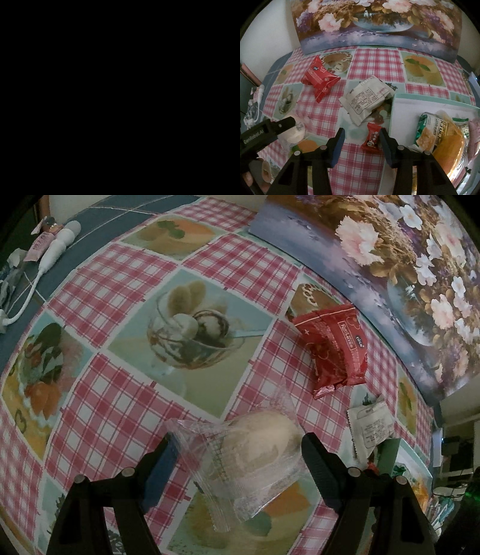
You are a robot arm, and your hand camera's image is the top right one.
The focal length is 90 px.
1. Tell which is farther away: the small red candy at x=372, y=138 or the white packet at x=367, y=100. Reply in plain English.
The white packet is further away.
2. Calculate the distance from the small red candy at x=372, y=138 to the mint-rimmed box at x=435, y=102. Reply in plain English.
Straight line: 130 millimeters.
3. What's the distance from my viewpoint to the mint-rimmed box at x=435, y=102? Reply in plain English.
Depth: 129 millimeters.
